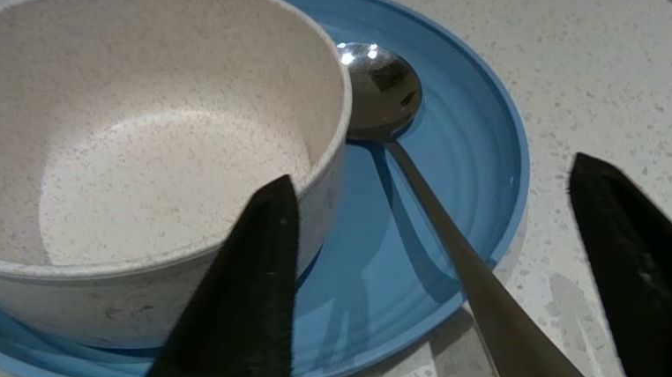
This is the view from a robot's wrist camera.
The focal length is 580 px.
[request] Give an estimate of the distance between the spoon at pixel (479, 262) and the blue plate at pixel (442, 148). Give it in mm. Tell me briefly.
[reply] Straight line: 70 mm.
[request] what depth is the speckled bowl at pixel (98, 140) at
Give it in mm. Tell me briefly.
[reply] 212 mm.
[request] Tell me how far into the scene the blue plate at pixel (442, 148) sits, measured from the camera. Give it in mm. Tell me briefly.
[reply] Close to 219 mm.
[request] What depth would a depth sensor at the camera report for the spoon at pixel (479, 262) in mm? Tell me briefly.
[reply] Depth: 159 mm.
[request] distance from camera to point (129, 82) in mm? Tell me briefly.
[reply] Estimated at 213 mm.
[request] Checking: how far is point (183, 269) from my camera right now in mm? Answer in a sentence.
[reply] Its depth is about 127 mm.
